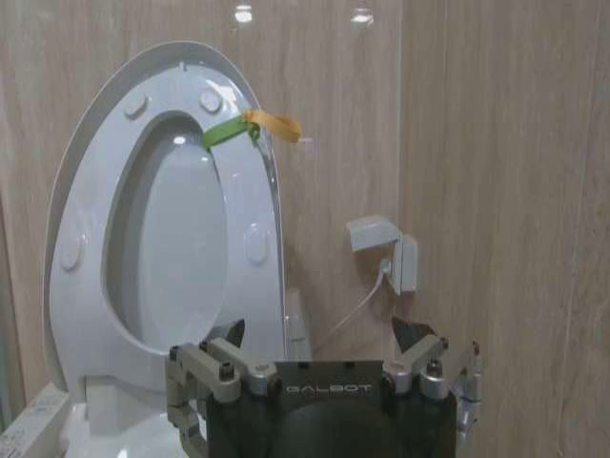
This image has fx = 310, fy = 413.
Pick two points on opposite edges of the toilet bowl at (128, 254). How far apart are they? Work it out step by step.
Actual span ≈ 38.5 cm
Edge pixels: (44, 264), (280, 237)
Apparent span = √((280 − 44)² + (264 − 237)²) = 238 px
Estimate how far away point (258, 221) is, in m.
0.495
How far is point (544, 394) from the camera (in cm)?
34.4
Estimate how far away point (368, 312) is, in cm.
88.3
